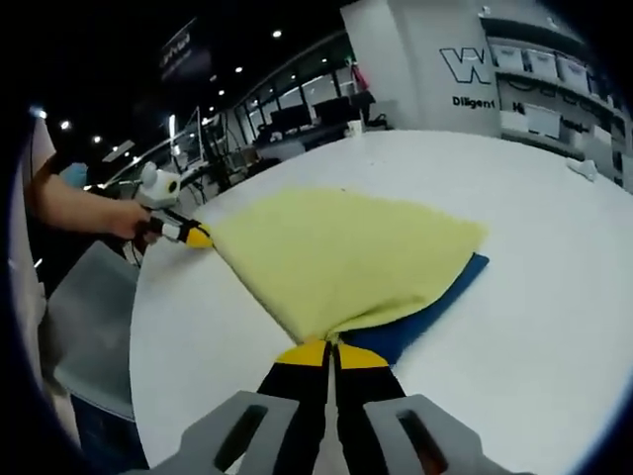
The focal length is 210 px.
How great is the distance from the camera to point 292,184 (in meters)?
0.492

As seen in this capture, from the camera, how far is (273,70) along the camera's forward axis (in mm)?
3432

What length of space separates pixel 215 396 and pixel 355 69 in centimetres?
295.1

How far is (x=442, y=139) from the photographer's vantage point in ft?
2.003

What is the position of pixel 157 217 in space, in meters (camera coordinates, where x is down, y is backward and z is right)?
(-0.051, -0.266, -0.288)

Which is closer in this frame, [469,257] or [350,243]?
[469,257]

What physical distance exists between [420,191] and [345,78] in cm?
385.4

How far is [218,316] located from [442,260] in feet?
0.748

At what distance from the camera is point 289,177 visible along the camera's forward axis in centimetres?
56.0

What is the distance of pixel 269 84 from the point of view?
397.6 centimetres

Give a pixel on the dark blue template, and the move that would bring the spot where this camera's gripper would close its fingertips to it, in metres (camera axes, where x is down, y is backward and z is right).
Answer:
(435, 307), offset (-0.011, -0.007, 0.068)

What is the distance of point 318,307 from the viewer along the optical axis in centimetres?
15.6

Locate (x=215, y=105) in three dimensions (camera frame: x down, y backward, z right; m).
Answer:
(-4.033, -4.291, -3.196)

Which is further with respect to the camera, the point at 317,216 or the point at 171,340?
the point at 317,216

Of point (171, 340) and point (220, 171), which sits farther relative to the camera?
point (220, 171)

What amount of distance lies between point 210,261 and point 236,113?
6.785 m

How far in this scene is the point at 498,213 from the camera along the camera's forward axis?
0.681 ft

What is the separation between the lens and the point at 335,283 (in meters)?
0.174
